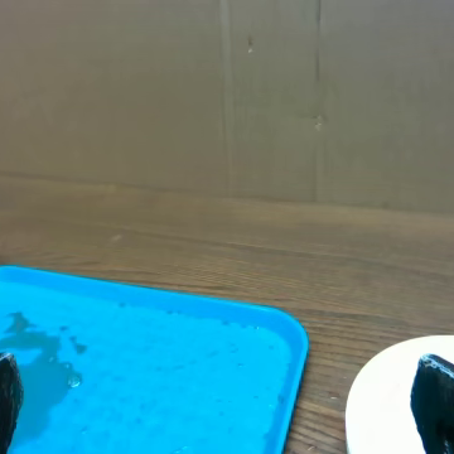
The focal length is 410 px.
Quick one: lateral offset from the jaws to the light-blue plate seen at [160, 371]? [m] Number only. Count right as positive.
-0.05

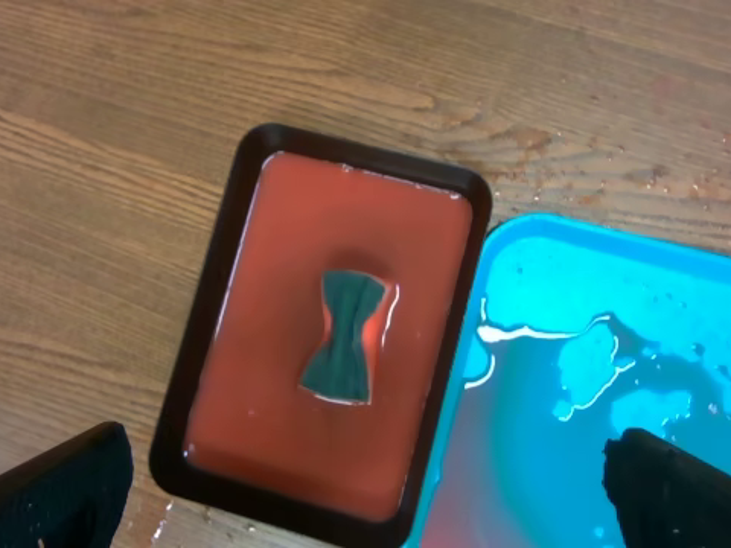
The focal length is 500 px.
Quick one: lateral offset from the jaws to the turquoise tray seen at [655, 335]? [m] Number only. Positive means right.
+0.21

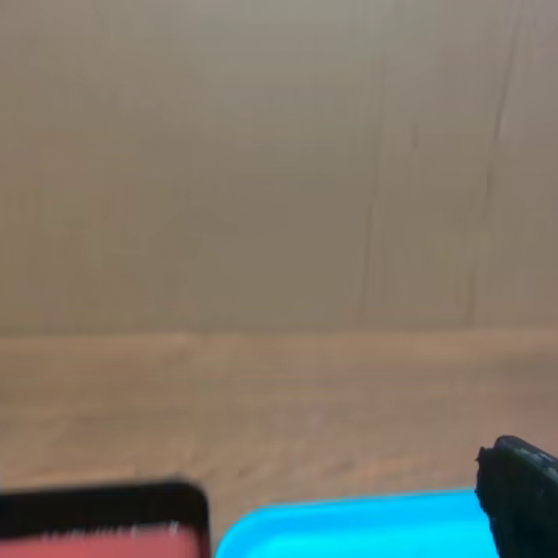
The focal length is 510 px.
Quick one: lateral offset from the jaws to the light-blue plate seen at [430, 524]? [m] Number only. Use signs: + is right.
+0.14

